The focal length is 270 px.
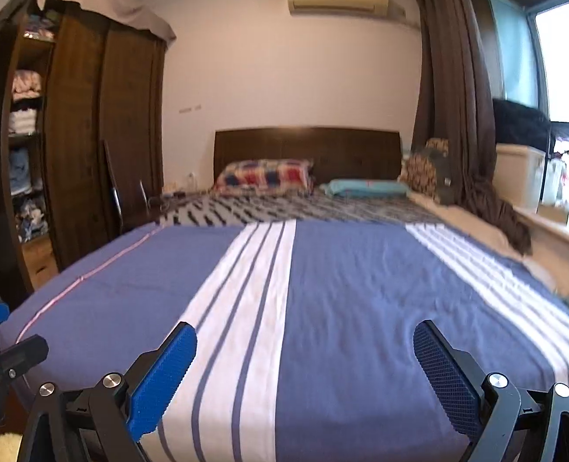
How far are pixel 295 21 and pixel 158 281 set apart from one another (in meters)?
2.267

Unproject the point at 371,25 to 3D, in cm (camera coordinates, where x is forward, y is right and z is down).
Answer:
(169.5, 68.7, -176.5)

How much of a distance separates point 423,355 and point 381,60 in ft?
7.737

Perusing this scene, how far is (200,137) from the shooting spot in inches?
83.98

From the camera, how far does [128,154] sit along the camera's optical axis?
1.749 meters

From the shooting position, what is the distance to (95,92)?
1.298m

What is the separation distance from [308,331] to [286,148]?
1.793 m

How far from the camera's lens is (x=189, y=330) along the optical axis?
10.5 cm

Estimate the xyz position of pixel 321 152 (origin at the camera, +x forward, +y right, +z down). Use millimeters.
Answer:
(1995, 276, -604)

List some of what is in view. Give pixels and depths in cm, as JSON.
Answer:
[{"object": "wooden wardrobe", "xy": [102, 137], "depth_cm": 142.6}, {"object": "teal pillow", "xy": [367, 187], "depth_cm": 164.7}, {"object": "headboard", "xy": [307, 149], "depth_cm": 200.2}, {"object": "checked pillow", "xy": [264, 175], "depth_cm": 173.6}, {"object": "patterned blanket", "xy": [303, 209], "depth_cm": 134.4}, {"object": "brown curtain", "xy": [456, 116], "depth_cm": 128.5}]

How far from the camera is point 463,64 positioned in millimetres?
1074

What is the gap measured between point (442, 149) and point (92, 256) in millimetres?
2019

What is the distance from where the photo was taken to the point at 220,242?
2.915 feet

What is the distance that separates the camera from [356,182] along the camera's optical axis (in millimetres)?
1705

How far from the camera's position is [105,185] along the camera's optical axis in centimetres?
151.9

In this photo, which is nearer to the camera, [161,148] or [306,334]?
[306,334]

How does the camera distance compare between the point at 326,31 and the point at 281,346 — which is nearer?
the point at 281,346

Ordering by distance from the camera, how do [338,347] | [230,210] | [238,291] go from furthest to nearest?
1. [230,210]
2. [238,291]
3. [338,347]
